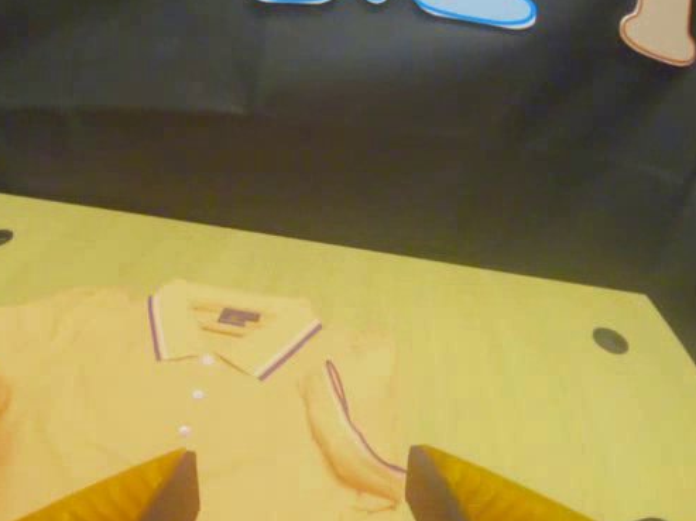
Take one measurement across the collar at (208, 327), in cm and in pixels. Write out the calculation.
Real size ≈ 15.2 cm
Endpoints: (148, 317), (304, 343)
Apparent size = √((304 − 148)² + (343 − 317)²) = 158 px
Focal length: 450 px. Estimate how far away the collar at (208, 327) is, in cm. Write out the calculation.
Depth = focal length × real size ÷ apparent size = 450 × 15.2 ÷ 158 = 43.3 cm
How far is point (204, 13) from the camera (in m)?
0.488
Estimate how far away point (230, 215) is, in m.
0.622
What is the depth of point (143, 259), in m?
0.525
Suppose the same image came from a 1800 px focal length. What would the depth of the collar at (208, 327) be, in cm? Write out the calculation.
Depth = focal length × real size ÷ apparent size = 1800 × 15.2 ÷ 158 = 173.2 cm
